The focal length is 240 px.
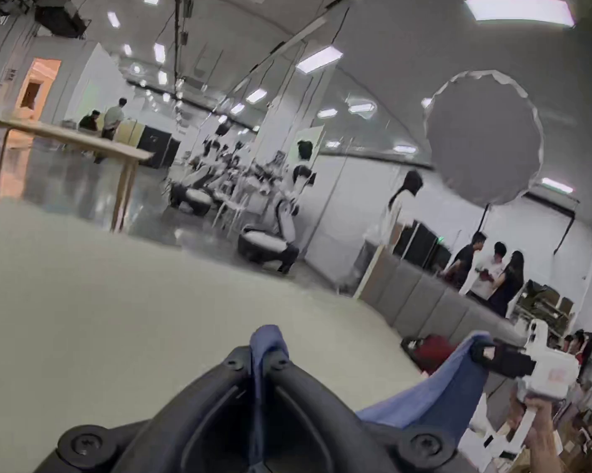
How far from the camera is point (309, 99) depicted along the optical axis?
225.16 inches

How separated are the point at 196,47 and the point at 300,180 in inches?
315.84

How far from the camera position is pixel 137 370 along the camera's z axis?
12.65 inches

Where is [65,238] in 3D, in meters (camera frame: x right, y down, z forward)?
(-0.762, -0.002, 0.535)

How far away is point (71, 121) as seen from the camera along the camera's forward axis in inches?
143.69

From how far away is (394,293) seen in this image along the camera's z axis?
1.235 meters

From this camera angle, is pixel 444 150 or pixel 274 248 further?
pixel 274 248

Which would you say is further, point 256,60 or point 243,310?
point 256,60

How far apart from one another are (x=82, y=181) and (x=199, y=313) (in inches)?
149.06

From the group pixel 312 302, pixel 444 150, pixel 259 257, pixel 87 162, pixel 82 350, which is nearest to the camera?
pixel 82 350

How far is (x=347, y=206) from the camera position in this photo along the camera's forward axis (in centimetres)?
335.7

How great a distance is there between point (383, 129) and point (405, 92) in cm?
238.4

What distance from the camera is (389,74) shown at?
5305 mm

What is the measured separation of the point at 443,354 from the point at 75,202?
11.090 feet

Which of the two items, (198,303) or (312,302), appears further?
(312,302)

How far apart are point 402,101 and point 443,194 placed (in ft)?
10.021

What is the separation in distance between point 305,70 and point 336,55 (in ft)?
3.403

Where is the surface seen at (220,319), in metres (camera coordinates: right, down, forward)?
(-0.211, 0.238, 0.624)

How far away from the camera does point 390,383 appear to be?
26.47 inches

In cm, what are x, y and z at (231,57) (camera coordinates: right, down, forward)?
(-197.1, -635.0, 662.2)

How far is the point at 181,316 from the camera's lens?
0.544 meters

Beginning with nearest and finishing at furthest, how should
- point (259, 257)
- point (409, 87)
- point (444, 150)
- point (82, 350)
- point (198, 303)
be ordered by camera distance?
point (82, 350)
point (198, 303)
point (444, 150)
point (259, 257)
point (409, 87)

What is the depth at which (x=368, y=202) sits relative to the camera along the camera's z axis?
308.5 cm
